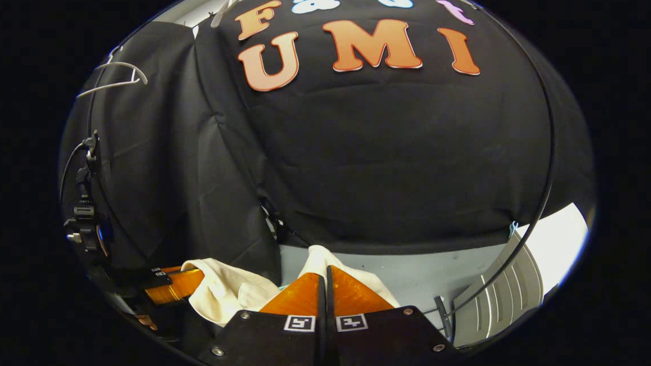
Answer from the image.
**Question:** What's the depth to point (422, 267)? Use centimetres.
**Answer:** Depth: 85.3 cm.

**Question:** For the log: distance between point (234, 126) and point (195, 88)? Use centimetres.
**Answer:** About 38.3 cm.

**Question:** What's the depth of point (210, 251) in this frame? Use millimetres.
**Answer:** About 727 mm.

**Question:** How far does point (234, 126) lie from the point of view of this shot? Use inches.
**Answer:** Estimated at 34.5 in.

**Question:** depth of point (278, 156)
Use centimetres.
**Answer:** Approximately 89.8 cm.

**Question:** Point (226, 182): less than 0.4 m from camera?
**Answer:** no

